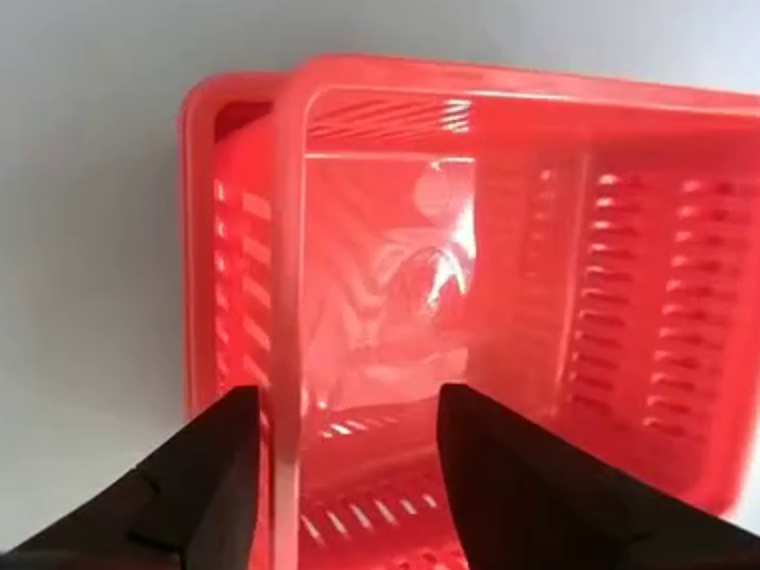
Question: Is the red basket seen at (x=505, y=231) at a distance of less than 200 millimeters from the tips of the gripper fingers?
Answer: yes

